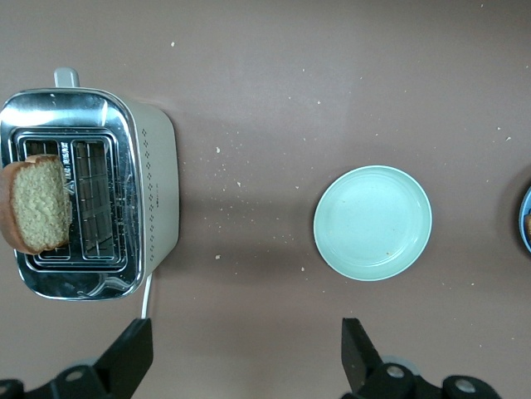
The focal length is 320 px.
From the camera's view, does the toaster add to the count of things on the gripper's left side?
Answer: yes
Cropping away the half of the image without the toaster, which half would be kept, left or right?
Answer: left
